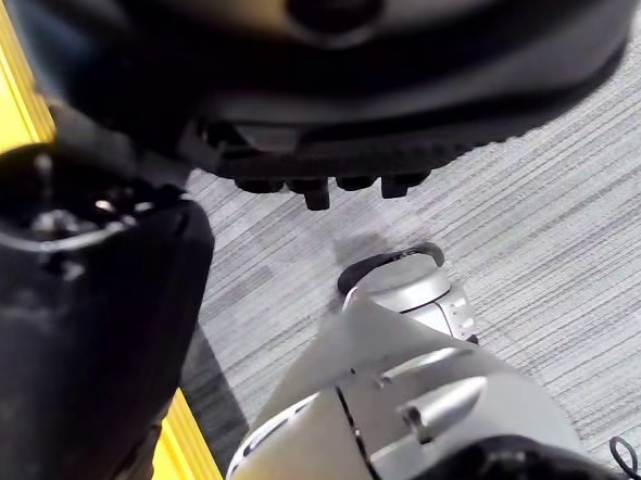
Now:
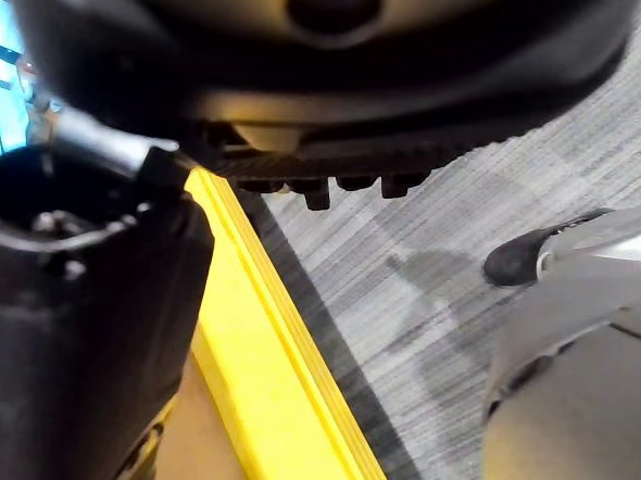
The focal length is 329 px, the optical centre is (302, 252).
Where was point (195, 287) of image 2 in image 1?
on the gripper
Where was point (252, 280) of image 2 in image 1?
hidden
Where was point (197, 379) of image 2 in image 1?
hidden
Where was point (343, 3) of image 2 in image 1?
on the gripper
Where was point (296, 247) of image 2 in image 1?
hidden
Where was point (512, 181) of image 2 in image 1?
[366, 211]
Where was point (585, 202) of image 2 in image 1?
[416, 236]
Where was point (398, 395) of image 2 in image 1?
[261, 396]
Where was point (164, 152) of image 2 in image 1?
on the gripper
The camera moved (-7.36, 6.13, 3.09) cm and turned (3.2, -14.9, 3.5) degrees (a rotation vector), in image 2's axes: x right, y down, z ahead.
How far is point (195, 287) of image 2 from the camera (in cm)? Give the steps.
Match in image 1: it moves with the camera, so can't triangulate
Depth ≈ 6.0 cm
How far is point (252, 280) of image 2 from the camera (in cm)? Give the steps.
Match in image 1: hidden, so can't triangulate
Depth ≈ 55.1 cm
